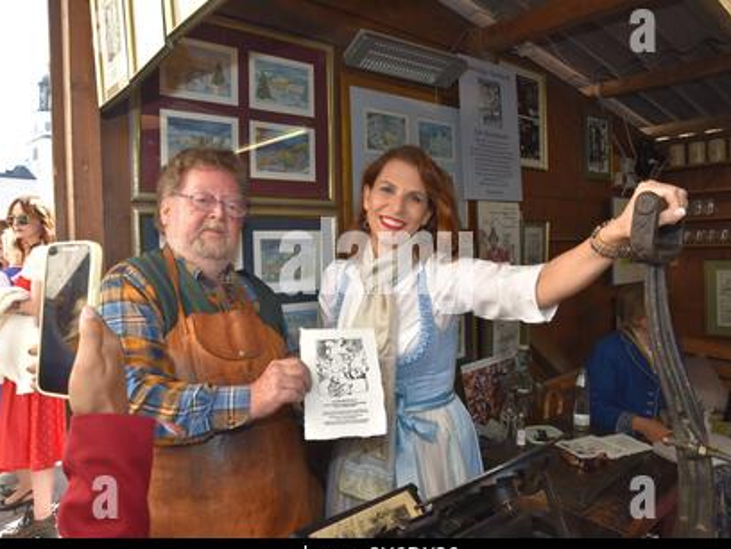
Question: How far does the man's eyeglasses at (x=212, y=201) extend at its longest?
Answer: I make the man's eyeglasses at (x=212, y=201) about 0.15 m.

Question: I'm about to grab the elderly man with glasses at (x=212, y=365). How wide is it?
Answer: Somewhere near 0.46 m.

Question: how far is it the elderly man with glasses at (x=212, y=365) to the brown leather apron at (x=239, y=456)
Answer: 0.19 m

